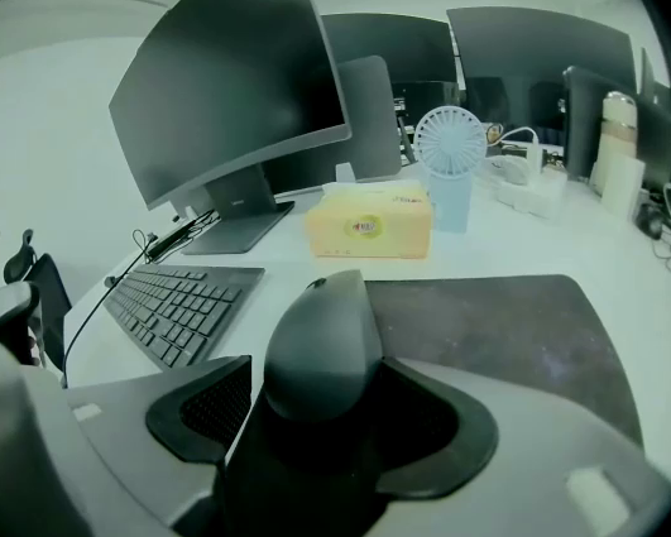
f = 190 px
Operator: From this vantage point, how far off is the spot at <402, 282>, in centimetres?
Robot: 15.9 cm
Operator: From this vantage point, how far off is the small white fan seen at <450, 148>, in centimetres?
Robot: 15.6 cm
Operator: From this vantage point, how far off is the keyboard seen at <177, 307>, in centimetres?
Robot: 16.9 cm
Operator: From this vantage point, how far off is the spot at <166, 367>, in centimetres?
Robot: 11.4 cm
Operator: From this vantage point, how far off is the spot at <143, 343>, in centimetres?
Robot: 13.3 cm
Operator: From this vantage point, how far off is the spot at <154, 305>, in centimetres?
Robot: 17.9 cm
